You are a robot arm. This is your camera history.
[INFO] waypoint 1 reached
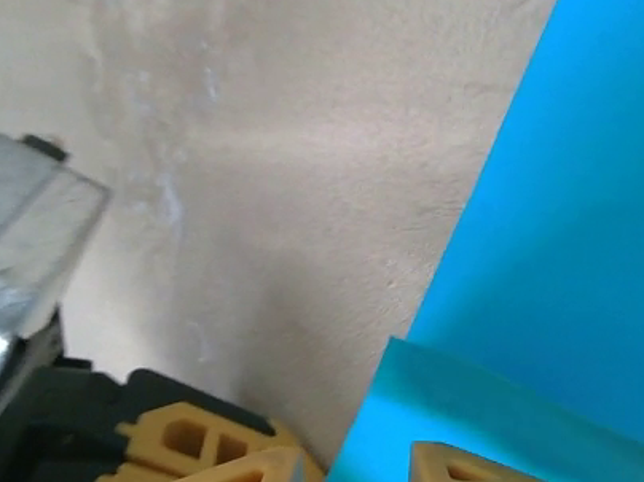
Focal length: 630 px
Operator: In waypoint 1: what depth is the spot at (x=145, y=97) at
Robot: 20.5 cm
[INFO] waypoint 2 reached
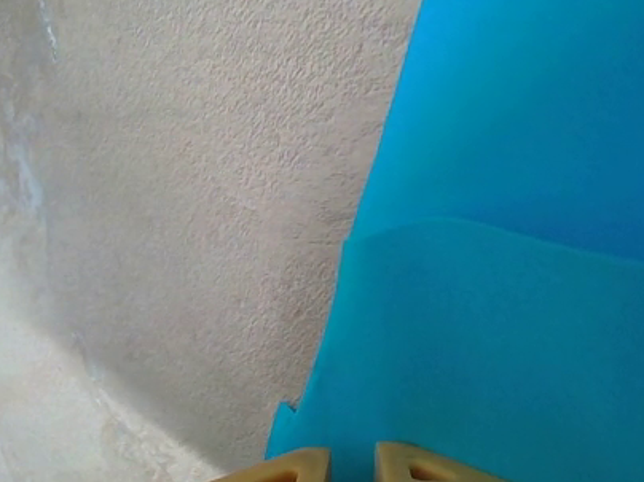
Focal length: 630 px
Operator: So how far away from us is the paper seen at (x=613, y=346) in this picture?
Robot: 6.3 cm
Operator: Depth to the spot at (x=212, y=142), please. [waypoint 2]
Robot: 10.1 cm
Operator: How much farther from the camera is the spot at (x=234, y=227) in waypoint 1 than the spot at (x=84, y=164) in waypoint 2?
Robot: 4.4 cm
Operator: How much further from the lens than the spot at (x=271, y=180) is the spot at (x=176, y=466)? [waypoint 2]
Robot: 4.9 cm
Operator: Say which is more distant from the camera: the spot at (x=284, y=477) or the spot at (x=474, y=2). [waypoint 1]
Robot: The spot at (x=474, y=2)
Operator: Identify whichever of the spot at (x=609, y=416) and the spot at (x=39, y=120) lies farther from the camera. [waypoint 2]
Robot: The spot at (x=39, y=120)
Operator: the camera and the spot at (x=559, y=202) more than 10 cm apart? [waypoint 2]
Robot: No
